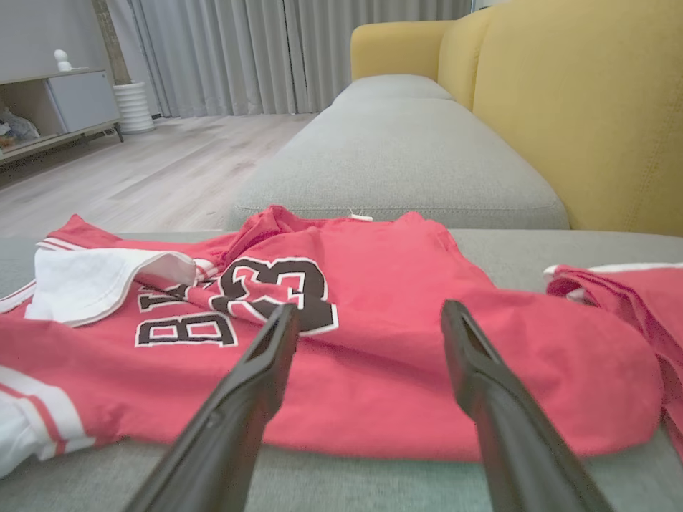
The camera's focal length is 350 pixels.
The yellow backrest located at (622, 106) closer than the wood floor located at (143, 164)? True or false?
True.
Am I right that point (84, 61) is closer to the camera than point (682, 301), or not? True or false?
False.
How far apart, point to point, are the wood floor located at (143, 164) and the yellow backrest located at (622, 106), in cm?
232.8
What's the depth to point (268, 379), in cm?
8.1
